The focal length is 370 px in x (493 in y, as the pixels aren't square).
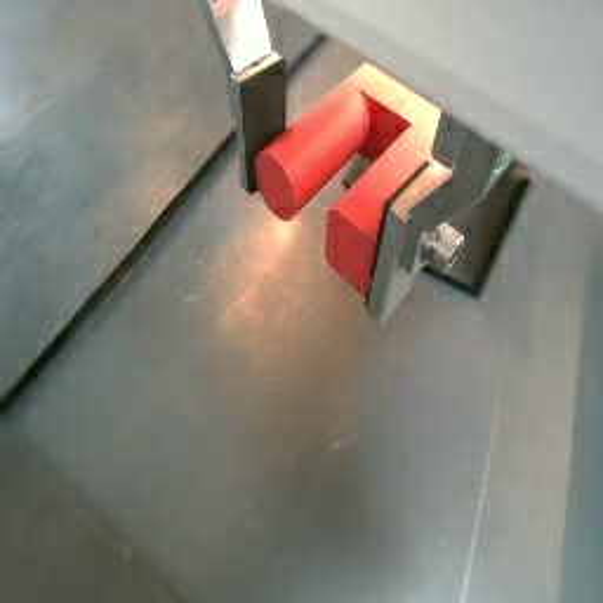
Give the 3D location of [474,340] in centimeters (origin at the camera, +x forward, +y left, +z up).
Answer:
(23.6, -11.6, -1.8)

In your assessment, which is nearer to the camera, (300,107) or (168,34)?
(168,34)

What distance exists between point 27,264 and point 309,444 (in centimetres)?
18.8

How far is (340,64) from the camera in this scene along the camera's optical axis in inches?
15.88

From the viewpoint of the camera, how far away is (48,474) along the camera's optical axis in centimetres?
18.7

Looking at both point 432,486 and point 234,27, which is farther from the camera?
point 432,486

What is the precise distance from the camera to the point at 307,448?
20.4 centimetres

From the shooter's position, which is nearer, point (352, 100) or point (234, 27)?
point (234, 27)

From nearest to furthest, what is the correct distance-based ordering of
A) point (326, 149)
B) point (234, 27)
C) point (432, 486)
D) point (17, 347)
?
point (234, 27)
point (326, 149)
point (432, 486)
point (17, 347)

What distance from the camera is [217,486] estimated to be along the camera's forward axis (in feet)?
0.639

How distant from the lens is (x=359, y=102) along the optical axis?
0.567ft

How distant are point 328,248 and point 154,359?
0.447 ft

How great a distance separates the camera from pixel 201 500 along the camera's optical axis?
19.1cm

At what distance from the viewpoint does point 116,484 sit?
19.5cm

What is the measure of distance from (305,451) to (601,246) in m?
0.253

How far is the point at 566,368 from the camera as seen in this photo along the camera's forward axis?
226 millimetres

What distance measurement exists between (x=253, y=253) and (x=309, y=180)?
0.395ft

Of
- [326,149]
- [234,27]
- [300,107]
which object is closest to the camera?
[234,27]

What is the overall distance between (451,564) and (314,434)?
3.21 inches

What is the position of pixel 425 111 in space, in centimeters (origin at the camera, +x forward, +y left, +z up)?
(16.4, -5.8, 6.4)

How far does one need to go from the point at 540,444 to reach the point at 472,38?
0.669ft

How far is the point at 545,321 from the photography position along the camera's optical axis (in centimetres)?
24.2

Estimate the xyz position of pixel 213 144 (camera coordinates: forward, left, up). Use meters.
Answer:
(0.314, 0.069, 0.102)
